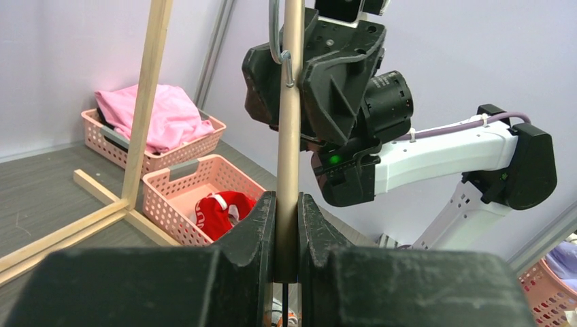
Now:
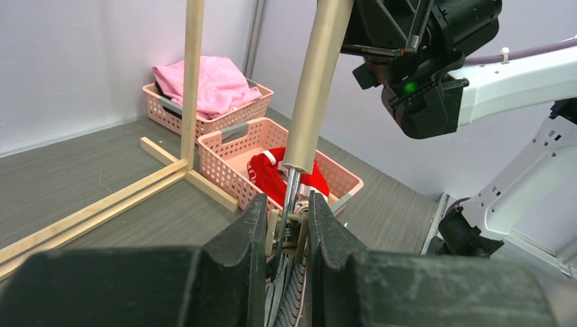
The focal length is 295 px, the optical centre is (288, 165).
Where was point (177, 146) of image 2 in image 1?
[117, 181]
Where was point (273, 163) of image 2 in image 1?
[224, 208]
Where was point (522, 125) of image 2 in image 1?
[451, 177]
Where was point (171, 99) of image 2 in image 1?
[115, 128]
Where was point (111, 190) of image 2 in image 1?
[31, 233]
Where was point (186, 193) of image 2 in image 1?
[125, 236]
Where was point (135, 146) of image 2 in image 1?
[66, 179]
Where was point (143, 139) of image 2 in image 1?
[77, 171]
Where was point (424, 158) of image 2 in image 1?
hidden
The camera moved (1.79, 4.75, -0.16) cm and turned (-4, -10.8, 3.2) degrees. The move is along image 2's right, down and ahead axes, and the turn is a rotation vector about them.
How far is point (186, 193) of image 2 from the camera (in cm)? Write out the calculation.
Match in image 1: (125, 236)
Lens distortion: small
Without the rotation = (125, 236) rotated by (4, 10.8, -3.2) degrees = (196, 217)
Disparity in y = 217 − 193 = 24 px
Pixels from centre = 217 − 165 = 52 px
Depth = (focal length × move down − pixels from centre × move ahead) / disparity = (295 × 4.75 − 52 × (-0.16)) / 24 = (1401.25 − (-8.32)) / 24 = 1409.57 / 24 = 58.7 cm
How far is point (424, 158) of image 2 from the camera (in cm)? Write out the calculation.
Match in image 1: hidden, so can't triangulate
Depth ≈ 80.6 cm
